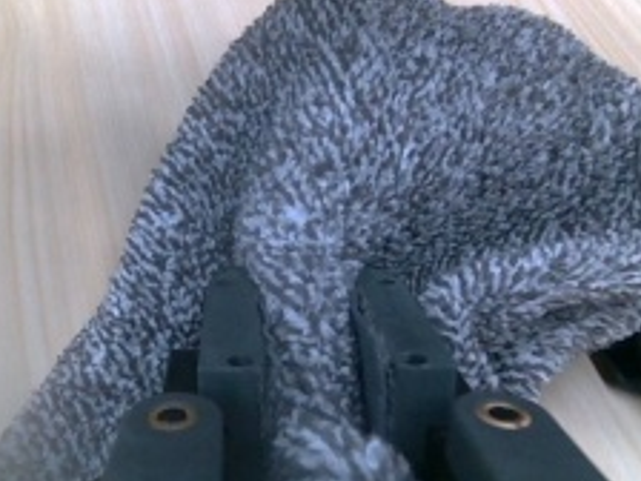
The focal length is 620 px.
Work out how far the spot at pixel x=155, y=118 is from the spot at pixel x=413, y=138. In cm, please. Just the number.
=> 10.2
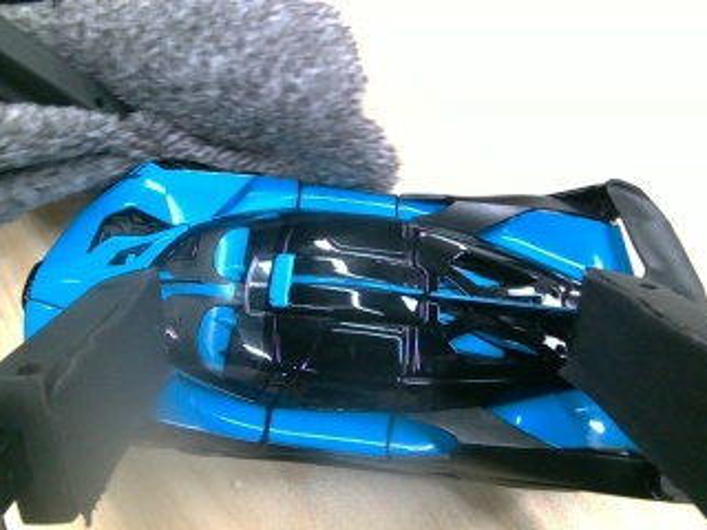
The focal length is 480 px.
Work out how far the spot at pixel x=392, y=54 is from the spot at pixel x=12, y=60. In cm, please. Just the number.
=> 12.1
